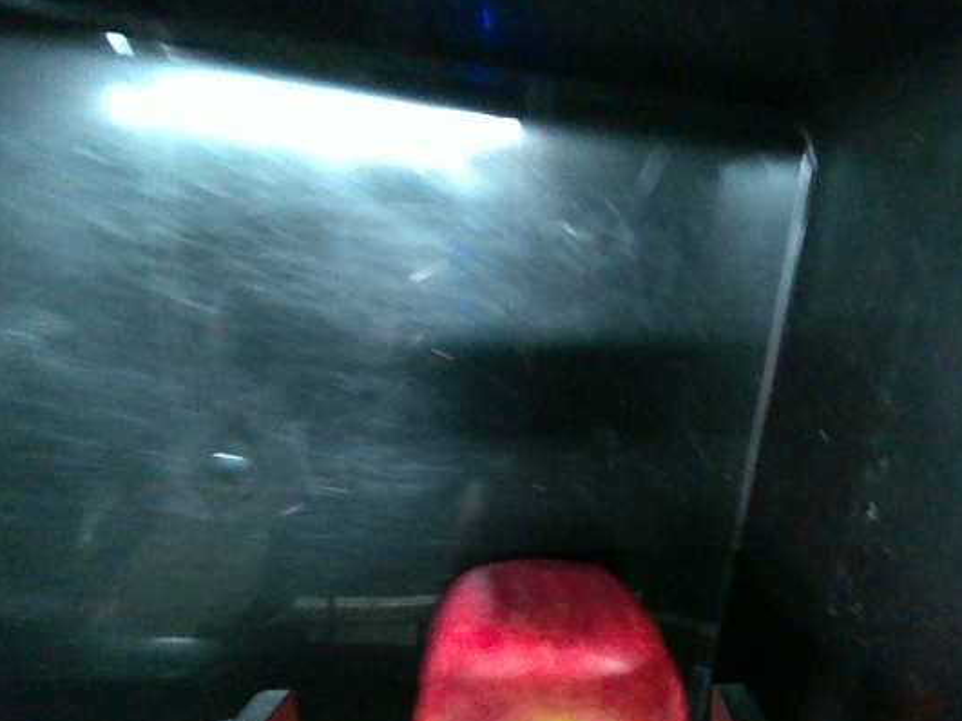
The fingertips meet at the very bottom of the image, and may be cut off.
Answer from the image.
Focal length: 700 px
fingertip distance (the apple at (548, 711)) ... 0.5 inches
